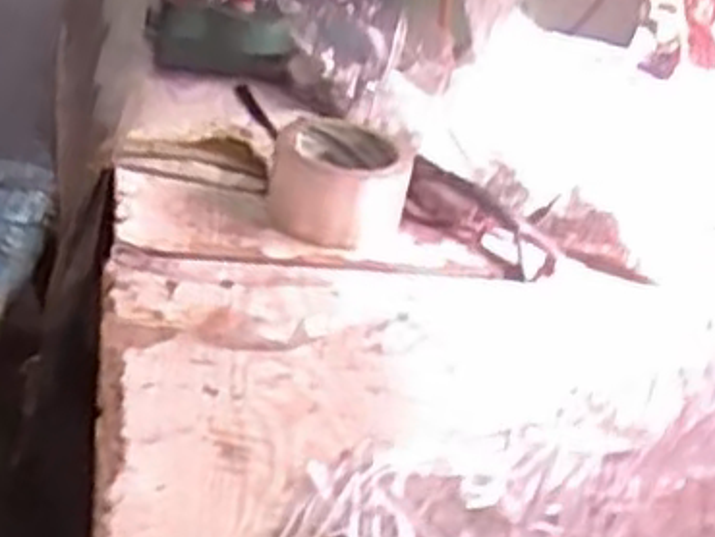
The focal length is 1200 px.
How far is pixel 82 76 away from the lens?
159.5 cm

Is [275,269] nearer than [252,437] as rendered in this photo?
No

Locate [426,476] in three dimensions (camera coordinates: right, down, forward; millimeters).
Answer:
(40, 121, 691)

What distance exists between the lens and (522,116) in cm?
121.9

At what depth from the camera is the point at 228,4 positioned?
1.076 meters

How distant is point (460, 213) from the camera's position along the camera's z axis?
37.81 inches

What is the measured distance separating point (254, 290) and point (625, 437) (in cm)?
29.9

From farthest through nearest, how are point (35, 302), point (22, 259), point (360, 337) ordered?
point (35, 302) → point (22, 259) → point (360, 337)

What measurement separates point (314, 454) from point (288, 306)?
6.27 inches

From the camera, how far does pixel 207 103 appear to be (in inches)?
42.22

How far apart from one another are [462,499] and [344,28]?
0.578m

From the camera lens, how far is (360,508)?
0.645 meters

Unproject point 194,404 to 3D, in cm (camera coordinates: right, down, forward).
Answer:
(-9.7, 8.1, 70.8)

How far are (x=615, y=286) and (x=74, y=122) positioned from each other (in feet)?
3.062

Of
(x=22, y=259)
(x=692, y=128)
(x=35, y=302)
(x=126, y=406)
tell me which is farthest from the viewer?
(x=35, y=302)

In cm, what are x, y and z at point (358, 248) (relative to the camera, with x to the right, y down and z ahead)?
(0.0, -1.5, 90.7)

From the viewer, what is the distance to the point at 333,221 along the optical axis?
898 millimetres

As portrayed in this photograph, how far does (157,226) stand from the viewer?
2.915 ft

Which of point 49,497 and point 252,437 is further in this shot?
point 49,497

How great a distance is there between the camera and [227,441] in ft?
2.255

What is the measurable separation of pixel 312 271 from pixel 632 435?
0.308 m

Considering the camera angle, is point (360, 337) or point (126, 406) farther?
point (360, 337)

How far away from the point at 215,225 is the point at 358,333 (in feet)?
0.463
